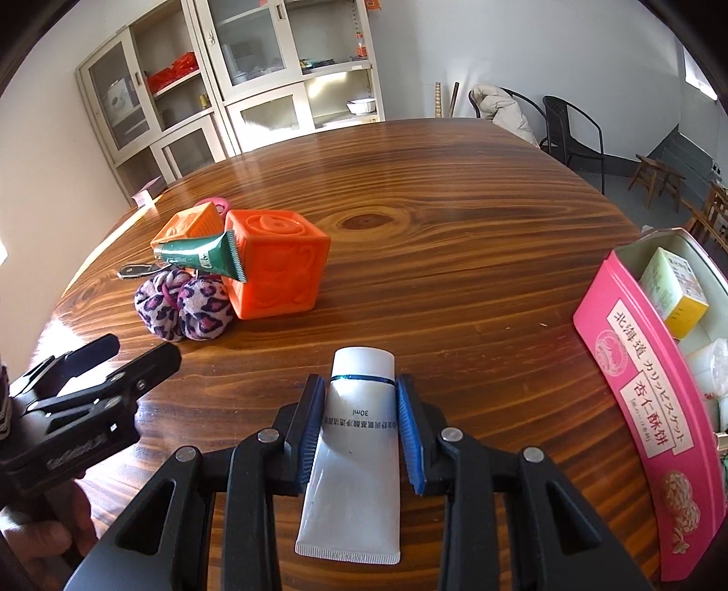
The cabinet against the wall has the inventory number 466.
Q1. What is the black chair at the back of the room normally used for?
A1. It is normally used for sitting on.

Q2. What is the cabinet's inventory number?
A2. It is 466.

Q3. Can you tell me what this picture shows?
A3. A black gripper holds a white tube over a wooden table with orange blocks, a green tube, a leopard-print scrunchie and a pink box, with a cabinet and chairs behind.

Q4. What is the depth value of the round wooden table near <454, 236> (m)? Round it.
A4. 0.21 meters.

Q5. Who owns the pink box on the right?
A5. The photo can't tell me that.

